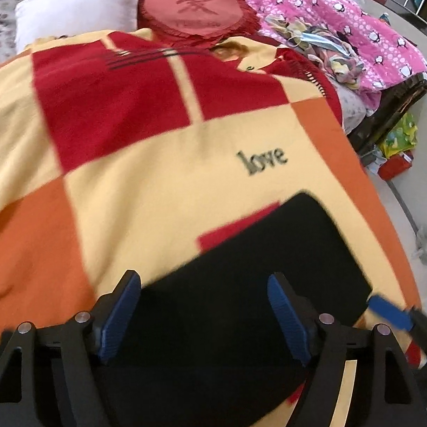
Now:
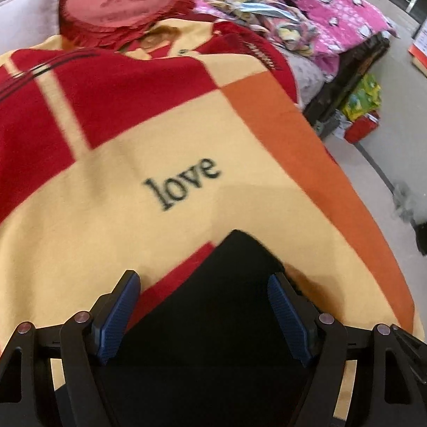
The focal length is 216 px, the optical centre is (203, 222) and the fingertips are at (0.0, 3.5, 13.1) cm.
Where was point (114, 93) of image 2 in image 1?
[223, 87]
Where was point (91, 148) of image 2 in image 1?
[204, 119]
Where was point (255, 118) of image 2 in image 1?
[313, 129]
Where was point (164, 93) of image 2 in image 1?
[255, 96]
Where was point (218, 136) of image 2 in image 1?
[287, 136]
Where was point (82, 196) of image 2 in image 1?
[192, 150]
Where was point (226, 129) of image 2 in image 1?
[293, 132]
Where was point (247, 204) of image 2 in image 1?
[304, 185]
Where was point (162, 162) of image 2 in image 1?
[250, 142]
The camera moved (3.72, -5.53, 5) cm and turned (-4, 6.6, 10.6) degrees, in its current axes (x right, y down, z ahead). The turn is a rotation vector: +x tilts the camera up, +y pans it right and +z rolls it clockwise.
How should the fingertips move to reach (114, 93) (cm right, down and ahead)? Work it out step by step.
In image 1: (223, 87)
Lens distortion: too large to triangulate
Depth ≈ 12.9 cm
Right of the camera ≈ -6.6 cm
Down from the camera ≈ -9.5 cm
From the fingertips = (right, down, depth) − fingertips = (-6.6, -9.5, 12.9) − (0.0, 3.5, 13.1) = (-6.6, -13.0, -0.2) cm
Between the fingers? no
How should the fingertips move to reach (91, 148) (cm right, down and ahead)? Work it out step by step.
In image 1: (204, 119)
Lens distortion: too large to triangulate
Depth ≈ 12.9 cm
Right of the camera ≈ -7.8 cm
Down from the camera ≈ -5.2 cm
From the fingertips = (right, down, depth) − fingertips = (-7.8, -5.2, 12.9) − (0.0, 3.5, 13.1) = (-7.8, -8.7, -0.2) cm
Between the fingers? no
